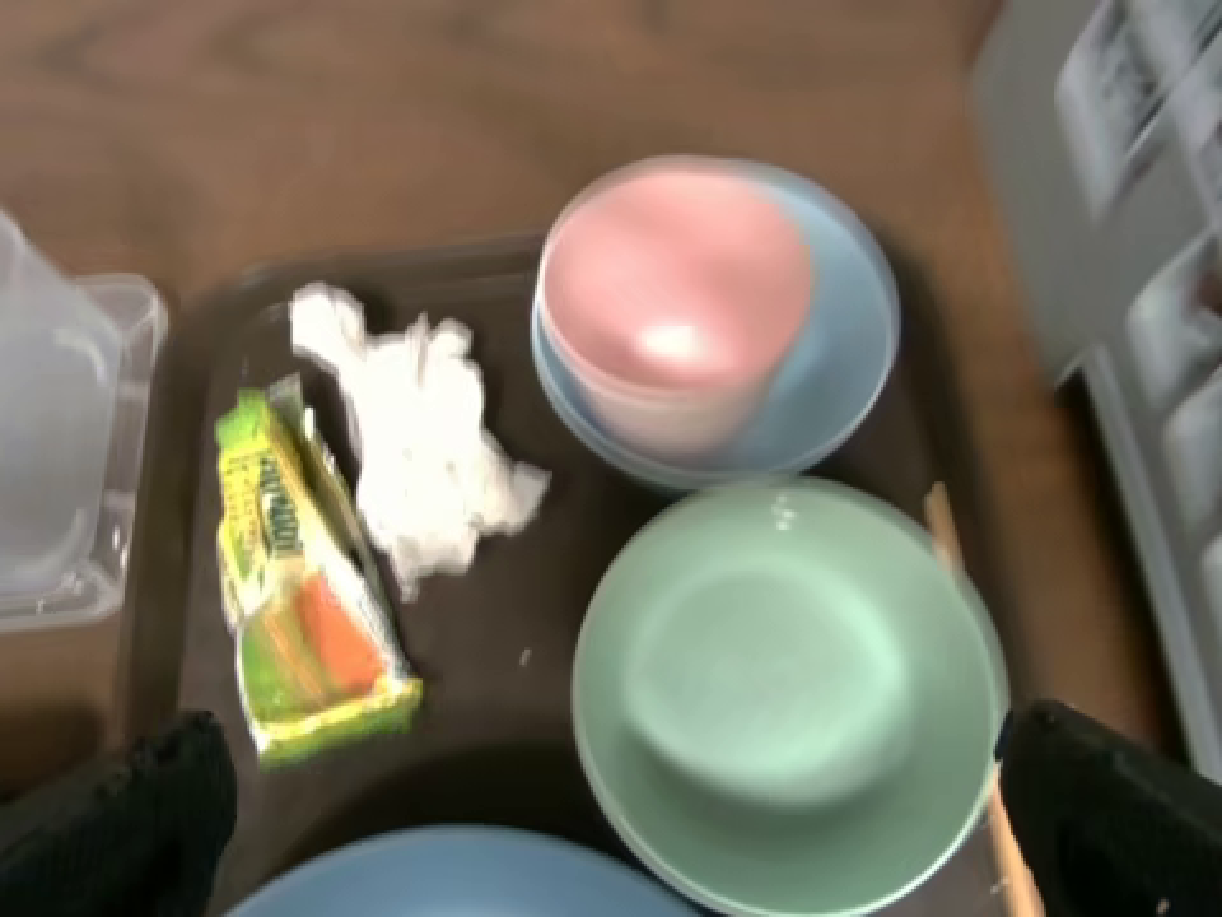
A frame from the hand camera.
1. will need to grip the snack wrapper, how wide is it
A: 2 in
B: 4 in
A
2. So how far away from us is the white tissue in this picture?
A: 27 in
B: 11 in
C: 41 in
D: 17 in
B
3. Find the real distance, not the image one, between the snack wrapper at pixel (x=332, y=689) and the black tray at pixel (x=484, y=762).
2 in.
4. Estimate, in the real 3D scene, the distance from the white tissue at pixel (x=444, y=495) to the small light-blue bowl at pixel (x=841, y=360).
A: 26 in
B: 12 in
C: 6 in
C
